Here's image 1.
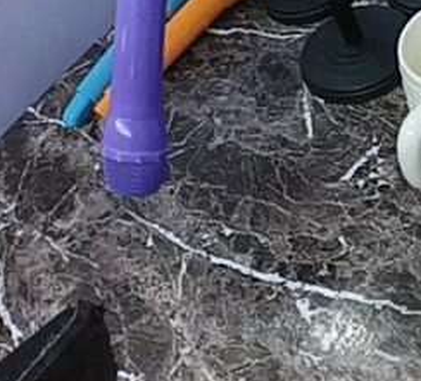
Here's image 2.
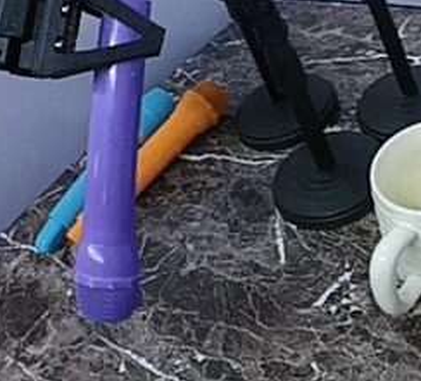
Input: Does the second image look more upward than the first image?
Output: Yes
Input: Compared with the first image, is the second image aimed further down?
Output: No
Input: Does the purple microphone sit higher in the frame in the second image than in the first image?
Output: No
